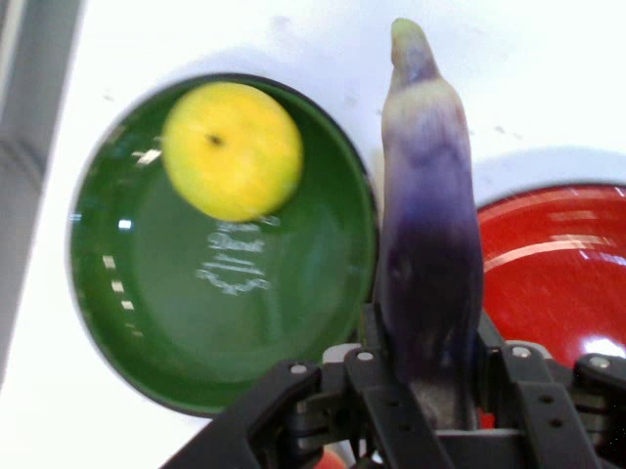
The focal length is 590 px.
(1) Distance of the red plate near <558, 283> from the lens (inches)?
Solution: 13.5 in
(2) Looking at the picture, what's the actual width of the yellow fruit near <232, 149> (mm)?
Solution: 88 mm
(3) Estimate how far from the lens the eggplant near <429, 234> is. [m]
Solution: 0.145 m
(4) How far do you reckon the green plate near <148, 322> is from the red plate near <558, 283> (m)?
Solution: 0.272 m
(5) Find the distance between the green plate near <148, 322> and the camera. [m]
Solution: 0.422 m
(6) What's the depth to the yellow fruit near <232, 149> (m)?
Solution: 0.340 m
